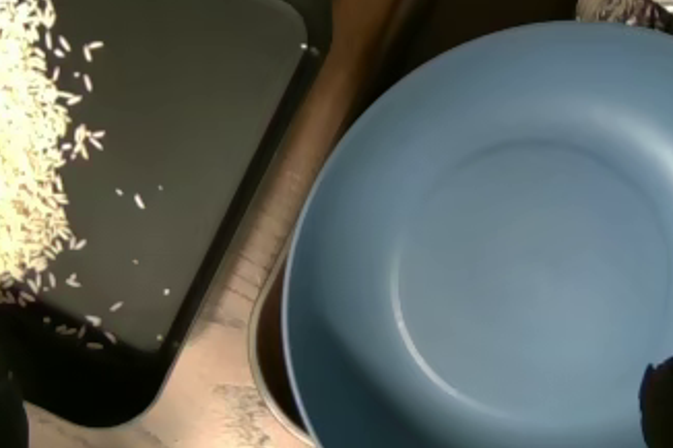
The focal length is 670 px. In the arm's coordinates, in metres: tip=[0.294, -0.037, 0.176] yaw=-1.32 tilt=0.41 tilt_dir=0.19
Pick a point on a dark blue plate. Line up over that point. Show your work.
Dark blue plate: pixel (574, 221)
Spot straight below the gripper: (315, 239)
Gap right in the picture ≈ 0.108 m
Gap up in the picture ≈ 0.001 m
Picture right, in the arm's axes = (cos(yaw), sin(yaw)) = (cos(-1.32), sin(-1.32)) = (0.248, -0.969)
Picture up, in the arm's axes = (-sin(yaw), cos(yaw)) = (0.969, 0.248)
Move = gap right × picture right + gap up × picture up = 0.108 × (0.248, -0.969) + 0.001 × (0.969, 0.248) = (0.028, -0.104) m
Target = tip + move = (0.294, -0.037) + (0.028, -0.104) = (0.322, -0.141) m
Length of the move = √(0.028² + (-0.104)²) = 0.108 m
Lined up already (within 0.02 m)? 0.108 ≥ 0.02, so no
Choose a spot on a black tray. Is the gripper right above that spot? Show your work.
Black tray: pixel (203, 7)
Spot straight below the gripper: (315, 239)
Gap right in the picture ≈ -0.046 m
Gap up in the picture ≈ 0.087 m
Picture right, in the arm's axes = (cos(yaw), sin(yaw)) = (cos(-1.32), sin(-1.32)) = (0.248, -0.969)
Picture up, in the arm's axes = (-sin(yaw), cos(yaw)) = (0.969, 0.248)
Move = gap right × picture right + gap up × picture up = -0.046 × (0.248, -0.969) + 0.087 × (0.969, 0.248) = (0.073, 0.066) m
Target = tip + move = (0.294, -0.037) + (0.073, 0.066) = (0.367, 0.029) m
Length of the move = √(0.073² + 0.066²) = 0.098 m
Lined up (within 0.02 m)? 0.098 ≥ 0.02, so no
